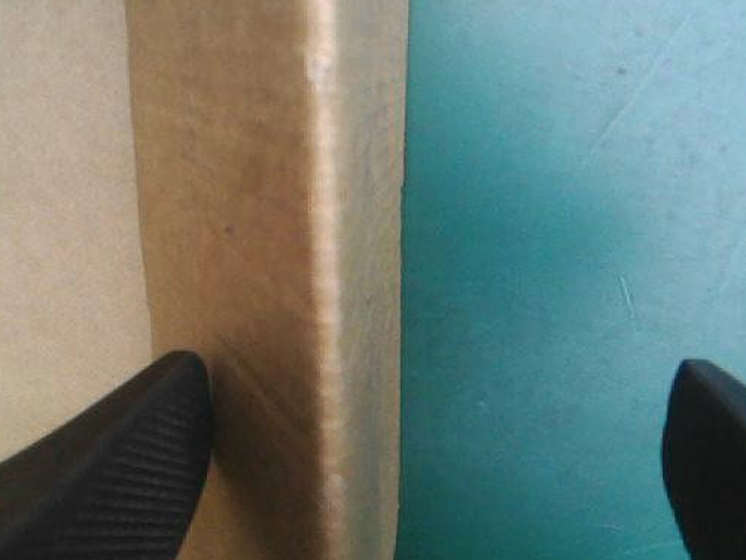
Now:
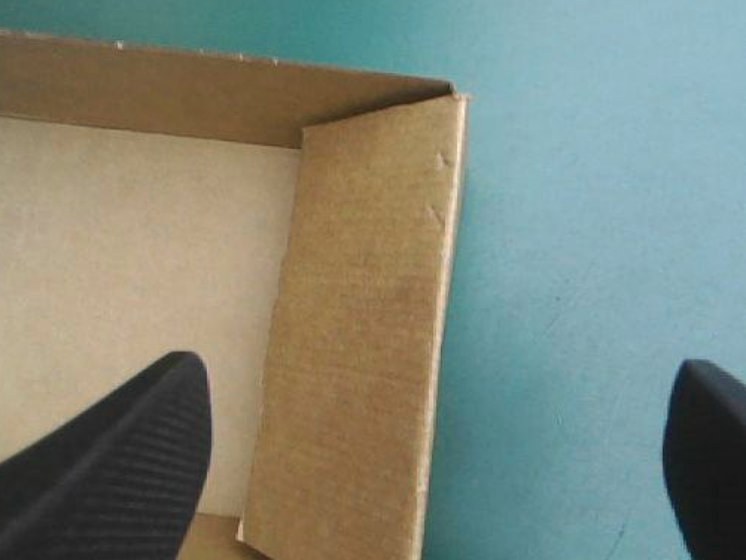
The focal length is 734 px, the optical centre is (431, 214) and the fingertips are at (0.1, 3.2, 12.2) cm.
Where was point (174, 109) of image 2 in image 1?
out of view
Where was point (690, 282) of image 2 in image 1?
out of view
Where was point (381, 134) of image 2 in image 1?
out of view
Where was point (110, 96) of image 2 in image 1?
out of view
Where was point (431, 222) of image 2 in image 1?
out of view
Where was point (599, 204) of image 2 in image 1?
out of view
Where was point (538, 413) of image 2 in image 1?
[587, 285]
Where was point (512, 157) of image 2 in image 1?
out of view
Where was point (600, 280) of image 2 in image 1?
[708, 24]
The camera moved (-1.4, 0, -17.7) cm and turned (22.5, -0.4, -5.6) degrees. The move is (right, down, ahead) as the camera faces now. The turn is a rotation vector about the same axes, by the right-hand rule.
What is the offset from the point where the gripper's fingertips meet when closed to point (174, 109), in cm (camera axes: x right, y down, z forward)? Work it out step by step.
Same point in image 1: out of view, so can't triangulate
Depth ≈ 33.0 cm
Right of the camera = (x - centre x) · depth / focal length = (174 - 431) · 33.0 / 734 = -11.6 cm
Down from the camera = (y - centre y) · depth / focal length = (109 - 214) · 33.0 / 734 = -4.7 cm
Offset = (right, down, depth) - fingertips = (-11.6, -4.7, 33.0) - (0.1, 3.2, 12.2) = (-11.7, -7.9, 20.8) cm
Would the fingertips close on that exact spot? no
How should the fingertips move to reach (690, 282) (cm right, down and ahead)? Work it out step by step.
Same point in image 1: out of view, so can't triangulate
Depth ≈ 35.2 cm
Right of the camera = (x - centre x) · depth / focal length = (690 - 431) · 35.2 / 734 = 12.4 cm
Down from the camera = (y - centre y) · depth / focal length = (282 - 214) · 35.2 / 734 = 3.3 cm
Offset = (right, down, depth) - fingertips = (12.4, 3.3, 35.2) - (0.1, 3.2, 12.2) = (12.3, 0.1, 23.0) cm
Would the fingertips close on that exact spot? no
